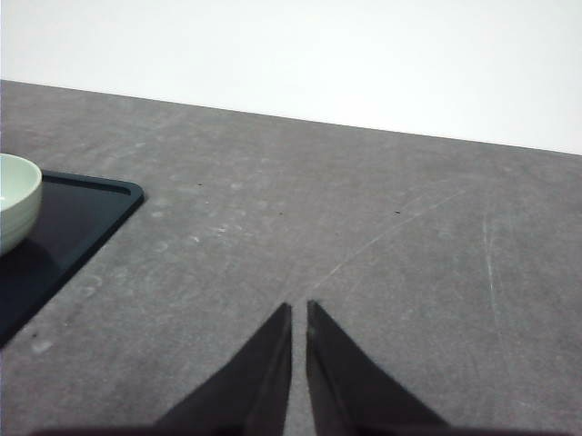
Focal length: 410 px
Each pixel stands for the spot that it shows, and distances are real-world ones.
The distance separating the point at 80,146 and the point at 498,83 is roughly 62.0 cm.
Looking at the point at 498,83 and the point at 125,200, what sits nearer the lens is the point at 125,200.
The vector from the point at 506,235 to the point at 332,269 has a length of 20.9 cm.
Measured from the camera, the point at 332,269 is 35.8 cm away.
The image puts the point at 506,235 at a depth of 43.8 cm.
